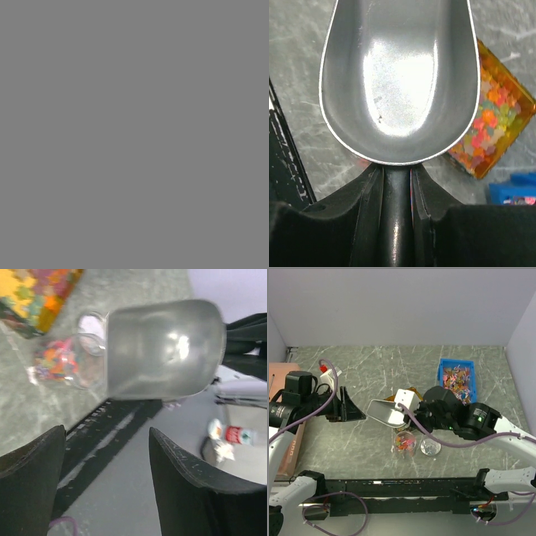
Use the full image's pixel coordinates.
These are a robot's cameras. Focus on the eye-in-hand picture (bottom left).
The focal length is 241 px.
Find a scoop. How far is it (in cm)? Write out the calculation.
Location: (164, 347)
Opposite edges: (165, 302), (165, 399)
Apparent span = 399 - 302 = 97 px
Physical span ≈ 7.7 cm
Depth = focal length × physical span / apparent span = 241 × 7.7 / 97 = 19.1 cm
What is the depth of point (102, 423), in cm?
51.0
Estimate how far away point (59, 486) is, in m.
0.439
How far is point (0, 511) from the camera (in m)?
0.066
